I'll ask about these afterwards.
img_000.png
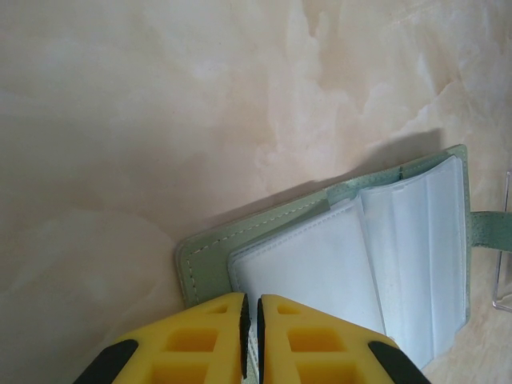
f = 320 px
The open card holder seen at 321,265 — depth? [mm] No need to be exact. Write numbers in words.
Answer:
one hundred twelve millimetres
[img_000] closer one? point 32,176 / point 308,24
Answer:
point 32,176
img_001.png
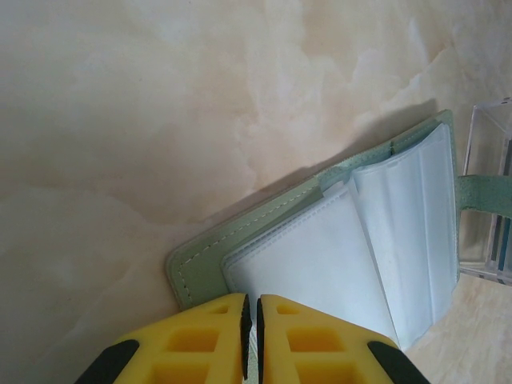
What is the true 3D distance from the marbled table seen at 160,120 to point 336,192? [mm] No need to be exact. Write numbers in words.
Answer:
sixty-seven millimetres
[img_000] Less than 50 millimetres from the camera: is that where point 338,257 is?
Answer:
no
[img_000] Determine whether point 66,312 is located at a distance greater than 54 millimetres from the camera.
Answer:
yes
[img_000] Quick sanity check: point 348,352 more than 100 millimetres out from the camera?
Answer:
no
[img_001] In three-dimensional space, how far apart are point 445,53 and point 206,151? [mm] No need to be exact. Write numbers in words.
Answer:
one hundred fifty-four millimetres
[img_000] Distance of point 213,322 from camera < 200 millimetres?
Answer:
yes
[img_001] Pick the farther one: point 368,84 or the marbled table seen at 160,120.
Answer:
point 368,84
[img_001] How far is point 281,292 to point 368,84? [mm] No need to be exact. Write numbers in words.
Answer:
ninety millimetres
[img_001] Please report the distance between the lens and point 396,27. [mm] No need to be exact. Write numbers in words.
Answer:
one hundred thirty-seven millimetres
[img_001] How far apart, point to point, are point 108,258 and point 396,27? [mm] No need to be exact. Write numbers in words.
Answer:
one hundred forty-seven millimetres
